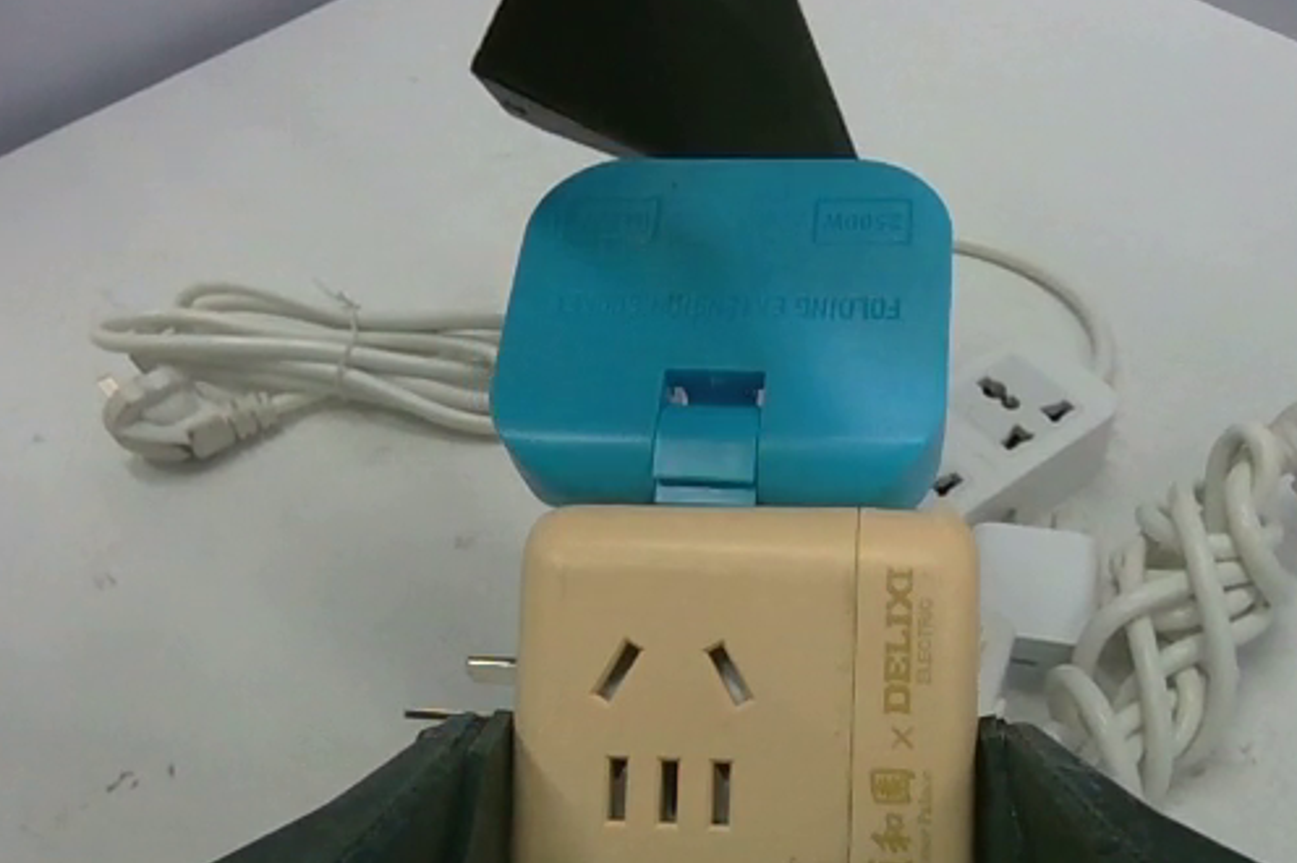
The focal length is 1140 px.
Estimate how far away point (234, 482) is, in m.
0.420
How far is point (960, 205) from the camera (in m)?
0.486
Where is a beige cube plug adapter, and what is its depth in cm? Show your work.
Pixel: (751, 634)
Endpoints: (517, 727), (975, 739)
Size in pixels = √((975 - 517)² + (739 - 727)²) = 458 px
True size ≈ 5.5 cm
Depth = focal length · true size / size in pixels = 1140 · 5.5 / 458 = 13.7 cm
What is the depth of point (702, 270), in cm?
16.4
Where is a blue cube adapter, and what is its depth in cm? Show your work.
Pixel: (720, 370)
Endpoints: (503, 333), (947, 333)
Size in pixels = 947 - 503 = 444 px
True size ≈ 6.3 cm
Depth = focal length · true size / size in pixels = 1140 · 6.3 / 444 = 16.2 cm
